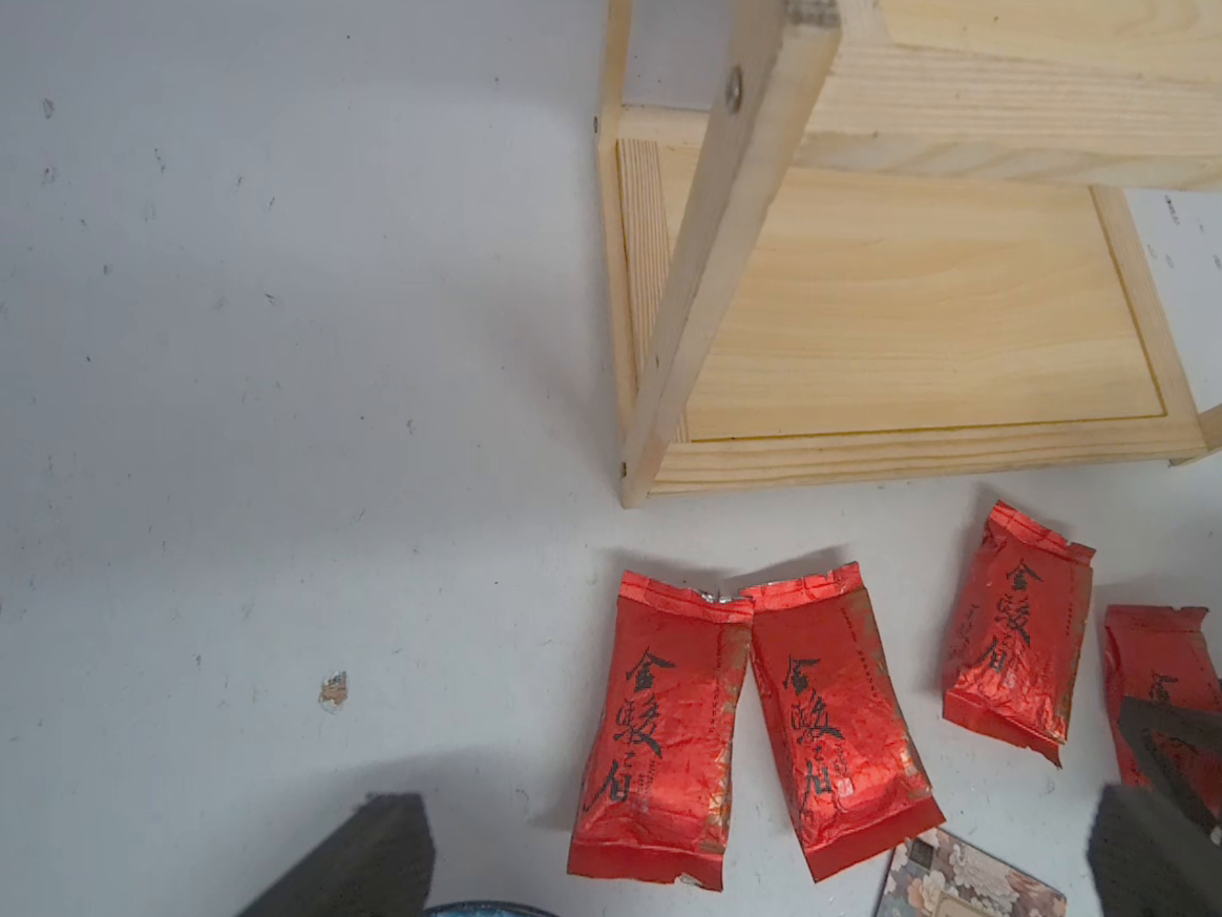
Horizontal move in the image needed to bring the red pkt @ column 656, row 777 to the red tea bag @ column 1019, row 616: right.
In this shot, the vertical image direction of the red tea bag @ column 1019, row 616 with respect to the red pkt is up.
